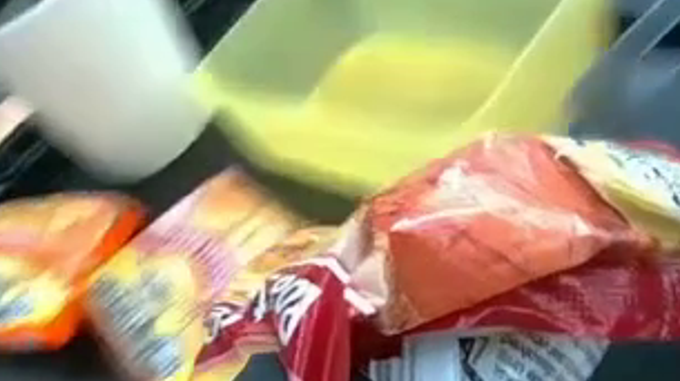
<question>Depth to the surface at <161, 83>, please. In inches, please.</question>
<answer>17.9 in.</answer>
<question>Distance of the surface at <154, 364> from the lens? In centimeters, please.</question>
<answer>31.2 cm.</answer>
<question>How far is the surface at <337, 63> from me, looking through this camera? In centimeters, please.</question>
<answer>47.2 cm.</answer>
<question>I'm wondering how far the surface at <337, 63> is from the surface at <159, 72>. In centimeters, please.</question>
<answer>11.2 cm.</answer>
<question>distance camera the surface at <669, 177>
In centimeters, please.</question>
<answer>10.9 cm.</answer>
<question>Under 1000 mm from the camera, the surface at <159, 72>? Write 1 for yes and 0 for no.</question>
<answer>1</answer>
